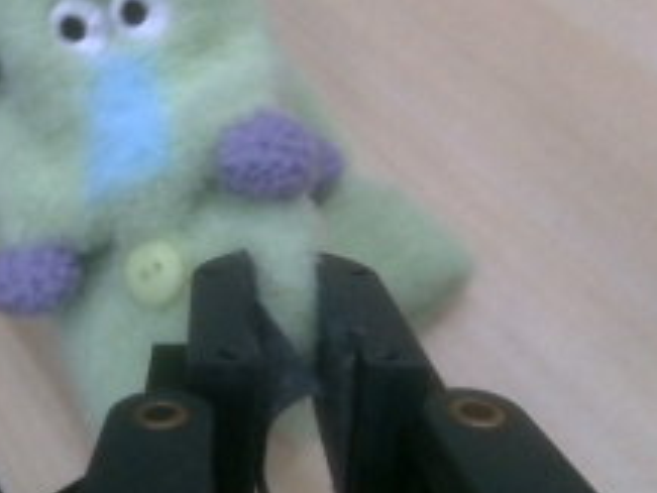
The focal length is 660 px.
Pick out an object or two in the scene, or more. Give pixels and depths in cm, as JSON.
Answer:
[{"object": "yellow button", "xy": [155, 270], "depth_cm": 9.3}]

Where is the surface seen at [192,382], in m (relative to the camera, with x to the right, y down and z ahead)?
(-0.014, 0.014, 0.068)

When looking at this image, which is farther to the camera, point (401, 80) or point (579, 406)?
point (401, 80)

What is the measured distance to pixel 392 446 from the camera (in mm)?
74

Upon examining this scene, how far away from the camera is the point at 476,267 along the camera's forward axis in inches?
6.27

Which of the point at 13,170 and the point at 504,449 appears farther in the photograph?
the point at 13,170

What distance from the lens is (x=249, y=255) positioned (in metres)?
0.094

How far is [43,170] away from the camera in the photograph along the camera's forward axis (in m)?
0.094

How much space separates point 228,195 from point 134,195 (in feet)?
0.045

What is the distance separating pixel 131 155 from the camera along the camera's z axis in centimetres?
9.2

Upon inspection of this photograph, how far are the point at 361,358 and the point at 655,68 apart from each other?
0.141 meters

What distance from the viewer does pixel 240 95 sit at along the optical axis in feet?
0.320

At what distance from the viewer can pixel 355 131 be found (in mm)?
175

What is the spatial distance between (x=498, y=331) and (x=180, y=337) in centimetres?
8.3

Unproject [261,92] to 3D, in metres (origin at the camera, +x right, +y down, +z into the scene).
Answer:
(-0.010, -0.023, 0.099)

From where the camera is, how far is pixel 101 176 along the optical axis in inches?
3.62

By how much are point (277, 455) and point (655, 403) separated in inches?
3.09

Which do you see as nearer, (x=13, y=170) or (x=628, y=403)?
(x=13, y=170)
